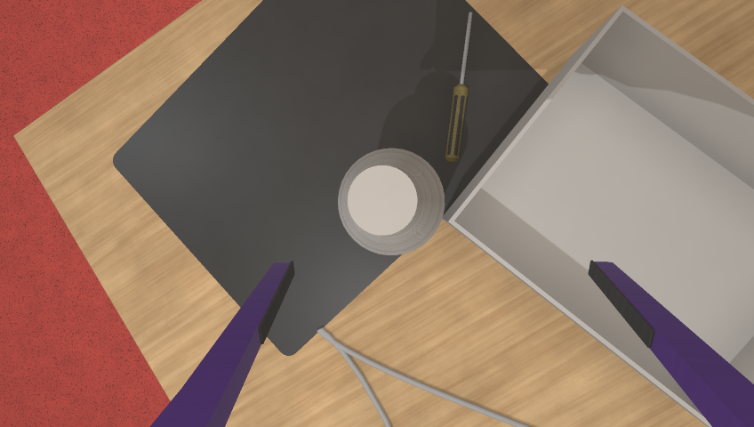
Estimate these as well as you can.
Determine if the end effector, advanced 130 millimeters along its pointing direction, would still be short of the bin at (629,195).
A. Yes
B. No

A.

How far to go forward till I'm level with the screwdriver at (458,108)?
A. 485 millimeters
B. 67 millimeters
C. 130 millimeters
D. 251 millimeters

D.

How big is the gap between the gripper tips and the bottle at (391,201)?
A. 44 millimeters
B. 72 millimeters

B.

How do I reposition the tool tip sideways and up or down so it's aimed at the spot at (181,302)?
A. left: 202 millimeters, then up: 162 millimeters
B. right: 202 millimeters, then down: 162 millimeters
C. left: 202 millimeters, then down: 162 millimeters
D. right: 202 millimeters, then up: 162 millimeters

C.

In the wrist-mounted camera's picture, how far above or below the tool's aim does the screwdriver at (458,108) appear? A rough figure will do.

up: 5 millimeters

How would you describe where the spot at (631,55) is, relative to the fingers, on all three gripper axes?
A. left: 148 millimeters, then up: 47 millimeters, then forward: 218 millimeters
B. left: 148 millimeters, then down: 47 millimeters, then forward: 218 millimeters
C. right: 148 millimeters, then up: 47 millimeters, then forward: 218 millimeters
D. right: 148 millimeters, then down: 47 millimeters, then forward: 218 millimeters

C.

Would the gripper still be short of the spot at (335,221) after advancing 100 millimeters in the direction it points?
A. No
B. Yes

B.

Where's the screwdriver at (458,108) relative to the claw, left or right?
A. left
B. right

B.

